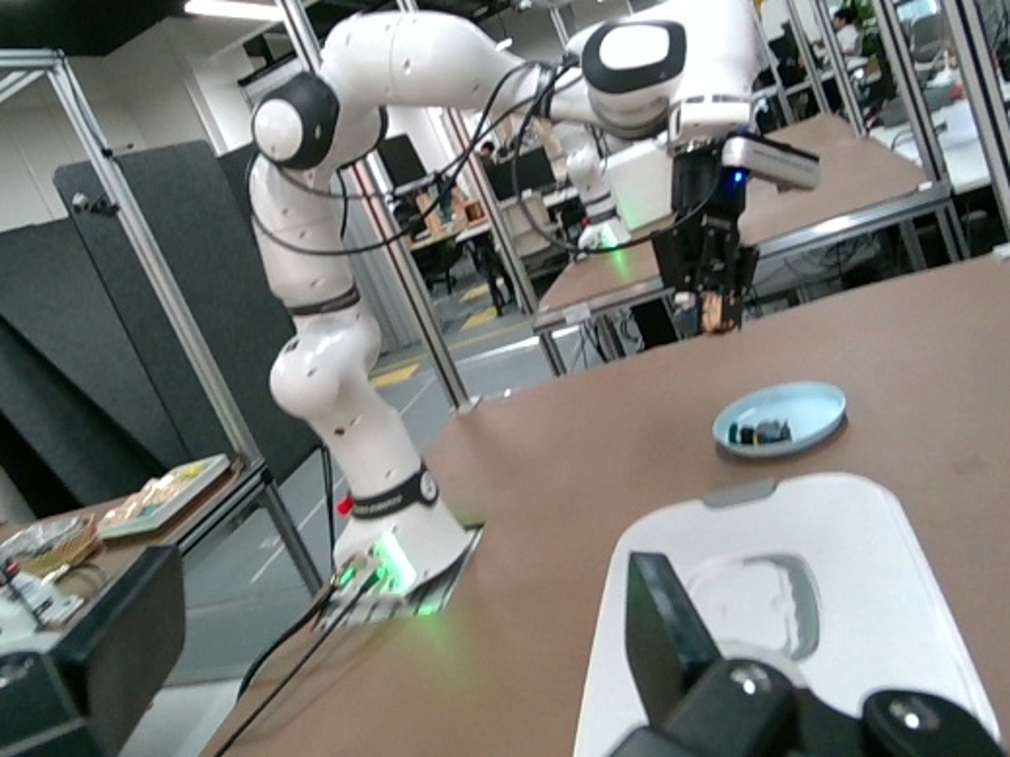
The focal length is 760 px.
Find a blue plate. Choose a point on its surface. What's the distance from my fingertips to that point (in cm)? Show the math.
Where the fingertips would meet: at (412, 567), depth ≈ 16.4 cm
Blue plate: at (779, 417), depth ≈ 108.5 cm
Ahead = object depth − fingertip depth = 108.5 − 16.4 = 92.1 cm
Right of the fingertips ≈ 46.9 cm
Down from the fingertips ≈ 12.0 cm
Distance = √(ahead² + right² + down²) = √(92.1² + 46.9² + 12.0²) = 104.0 cm
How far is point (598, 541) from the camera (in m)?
0.987
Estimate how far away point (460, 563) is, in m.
1.083
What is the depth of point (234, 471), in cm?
183.7
